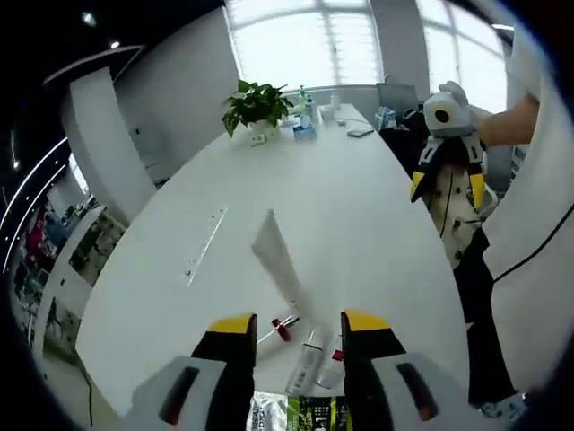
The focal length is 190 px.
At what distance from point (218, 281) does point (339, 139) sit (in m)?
0.77

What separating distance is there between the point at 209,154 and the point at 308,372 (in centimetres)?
119.1

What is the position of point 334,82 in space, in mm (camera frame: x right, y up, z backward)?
(465, 1715, -1719)

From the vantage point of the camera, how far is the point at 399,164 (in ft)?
1.87

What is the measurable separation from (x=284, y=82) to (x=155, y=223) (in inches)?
83.53

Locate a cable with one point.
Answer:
[539,249]

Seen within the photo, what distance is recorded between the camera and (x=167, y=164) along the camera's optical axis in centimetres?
253.8

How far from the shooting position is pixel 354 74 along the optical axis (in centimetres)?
160.2

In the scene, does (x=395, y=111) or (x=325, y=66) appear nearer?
(x=395, y=111)

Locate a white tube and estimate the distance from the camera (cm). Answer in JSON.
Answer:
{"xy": [278, 259], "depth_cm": 21.8}

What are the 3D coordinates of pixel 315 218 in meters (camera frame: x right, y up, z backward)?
(0.048, 0.021, -0.457)

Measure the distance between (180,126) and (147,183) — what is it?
38.02 inches

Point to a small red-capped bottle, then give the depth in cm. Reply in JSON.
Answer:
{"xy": [283, 329], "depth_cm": 25.3}

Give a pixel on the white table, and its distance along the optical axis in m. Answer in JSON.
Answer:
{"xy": [359, 206], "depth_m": 0.457}

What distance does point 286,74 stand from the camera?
5.576 feet

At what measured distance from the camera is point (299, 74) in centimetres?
169.1

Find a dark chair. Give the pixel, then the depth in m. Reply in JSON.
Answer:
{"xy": [404, 135], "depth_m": 1.086}

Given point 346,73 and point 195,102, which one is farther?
point 195,102

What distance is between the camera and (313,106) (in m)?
1.04

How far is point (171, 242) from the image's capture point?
1.633 ft

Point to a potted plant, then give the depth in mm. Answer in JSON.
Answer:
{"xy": [256, 103], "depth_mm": 765}

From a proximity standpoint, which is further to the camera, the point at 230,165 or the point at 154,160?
the point at 154,160

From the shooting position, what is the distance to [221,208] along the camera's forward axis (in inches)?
22.28
